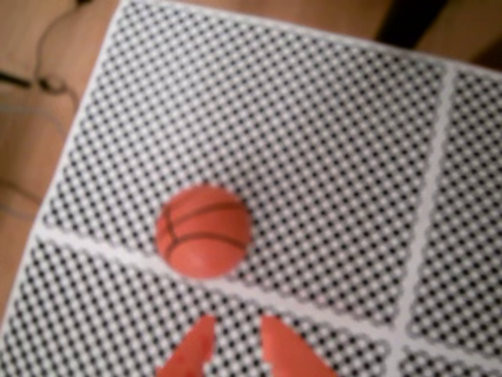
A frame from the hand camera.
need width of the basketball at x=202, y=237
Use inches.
2.0 inches
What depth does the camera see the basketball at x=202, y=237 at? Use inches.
5.6 inches
